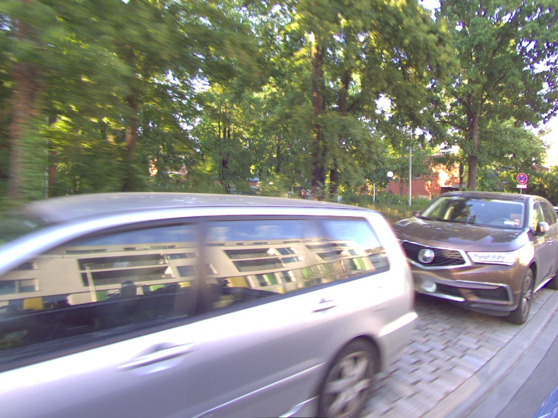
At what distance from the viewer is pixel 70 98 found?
15.8ft

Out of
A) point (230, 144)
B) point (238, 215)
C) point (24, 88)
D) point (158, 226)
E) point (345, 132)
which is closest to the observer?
point (158, 226)

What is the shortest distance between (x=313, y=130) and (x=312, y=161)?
932 millimetres

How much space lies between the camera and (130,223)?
5.07 ft

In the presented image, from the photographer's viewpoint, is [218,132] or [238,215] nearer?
[238,215]

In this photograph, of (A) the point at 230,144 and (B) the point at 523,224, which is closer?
(B) the point at 523,224

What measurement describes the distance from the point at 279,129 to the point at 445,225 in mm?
4911

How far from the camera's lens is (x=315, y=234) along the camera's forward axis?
10.8 feet

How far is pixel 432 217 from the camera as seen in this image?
5511 millimetres

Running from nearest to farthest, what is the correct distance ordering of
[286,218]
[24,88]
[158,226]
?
[158,226], [286,218], [24,88]

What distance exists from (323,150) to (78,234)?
853 centimetres

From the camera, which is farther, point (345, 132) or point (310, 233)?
point (345, 132)

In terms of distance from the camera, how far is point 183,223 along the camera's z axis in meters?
1.69

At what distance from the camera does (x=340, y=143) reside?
9175 millimetres

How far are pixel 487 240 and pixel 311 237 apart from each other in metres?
2.46

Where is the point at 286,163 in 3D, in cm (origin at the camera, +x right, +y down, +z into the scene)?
(22, -123, 969)

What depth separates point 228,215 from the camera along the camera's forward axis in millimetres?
1828

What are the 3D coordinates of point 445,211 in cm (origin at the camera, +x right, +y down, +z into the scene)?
(314, 4, 636)

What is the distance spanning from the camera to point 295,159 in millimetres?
9038

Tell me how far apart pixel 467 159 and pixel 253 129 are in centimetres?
1034

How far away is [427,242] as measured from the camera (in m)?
4.40

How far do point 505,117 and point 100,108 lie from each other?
1722cm

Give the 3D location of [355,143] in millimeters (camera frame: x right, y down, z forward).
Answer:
(1872, -1540, 8341)
